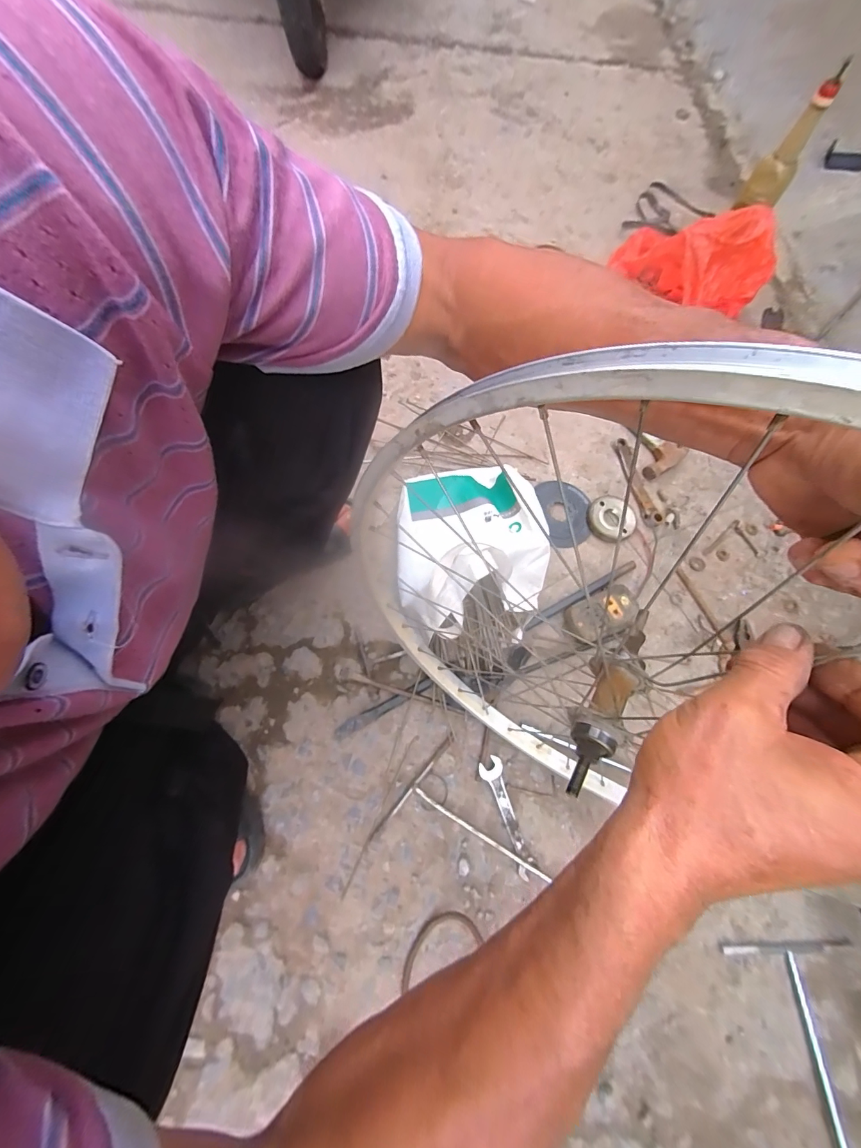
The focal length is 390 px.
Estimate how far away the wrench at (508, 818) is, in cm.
55.4
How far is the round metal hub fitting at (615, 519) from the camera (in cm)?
71.5
